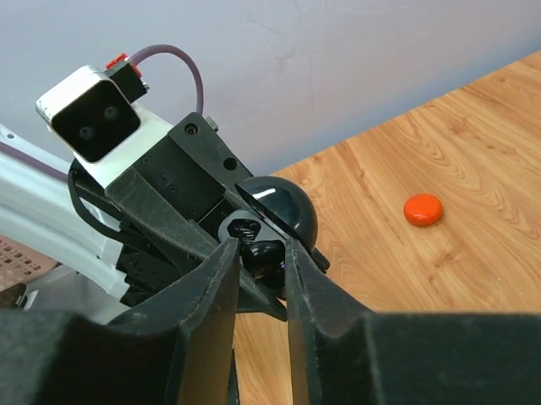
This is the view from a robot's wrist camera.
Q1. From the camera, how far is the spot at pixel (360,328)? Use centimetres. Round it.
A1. That's 4 cm.

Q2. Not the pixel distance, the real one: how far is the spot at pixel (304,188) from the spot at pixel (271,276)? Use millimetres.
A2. Straight line: 503 mm.

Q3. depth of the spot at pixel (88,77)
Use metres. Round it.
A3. Looks like 0.21 m.

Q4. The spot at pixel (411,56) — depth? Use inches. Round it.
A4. 26 in, roughly.

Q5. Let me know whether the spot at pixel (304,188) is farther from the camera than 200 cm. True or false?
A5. False.

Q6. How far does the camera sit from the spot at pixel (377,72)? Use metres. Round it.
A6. Somewhere near 0.67 m.

